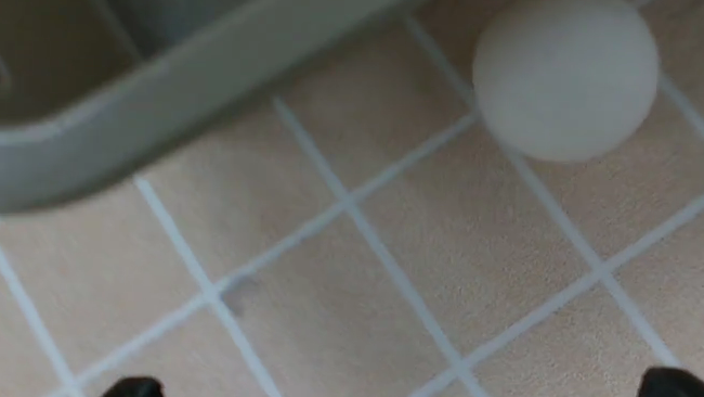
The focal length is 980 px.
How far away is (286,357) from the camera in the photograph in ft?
0.75

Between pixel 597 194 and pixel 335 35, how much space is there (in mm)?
100

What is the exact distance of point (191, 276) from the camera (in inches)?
9.26

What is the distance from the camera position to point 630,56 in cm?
19.8

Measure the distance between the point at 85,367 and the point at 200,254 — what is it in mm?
38

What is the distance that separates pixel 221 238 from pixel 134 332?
30 mm

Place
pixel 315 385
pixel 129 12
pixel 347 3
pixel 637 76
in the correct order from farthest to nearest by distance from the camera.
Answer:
1. pixel 129 12
2. pixel 315 385
3. pixel 637 76
4. pixel 347 3

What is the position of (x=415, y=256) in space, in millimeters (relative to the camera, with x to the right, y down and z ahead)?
(15, 14, 229)

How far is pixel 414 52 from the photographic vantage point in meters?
0.24

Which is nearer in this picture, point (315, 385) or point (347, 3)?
point (347, 3)

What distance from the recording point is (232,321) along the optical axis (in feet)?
0.76

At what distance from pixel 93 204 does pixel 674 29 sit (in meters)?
0.15

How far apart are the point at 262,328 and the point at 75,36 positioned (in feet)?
0.26

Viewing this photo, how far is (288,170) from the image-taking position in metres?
0.24

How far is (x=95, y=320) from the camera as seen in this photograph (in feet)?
0.77

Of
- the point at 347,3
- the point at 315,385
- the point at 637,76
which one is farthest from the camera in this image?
the point at 315,385

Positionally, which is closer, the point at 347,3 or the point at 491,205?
the point at 347,3

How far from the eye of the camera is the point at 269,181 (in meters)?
0.24

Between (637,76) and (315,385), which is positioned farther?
(315,385)

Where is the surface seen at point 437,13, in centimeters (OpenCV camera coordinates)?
(2.1, -4.6, 24.1)

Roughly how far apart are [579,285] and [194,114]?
0.11 metres

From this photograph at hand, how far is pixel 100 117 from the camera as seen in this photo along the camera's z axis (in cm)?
15.0

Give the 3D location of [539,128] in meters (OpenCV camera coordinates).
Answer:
(0.040, -0.015, 0.208)
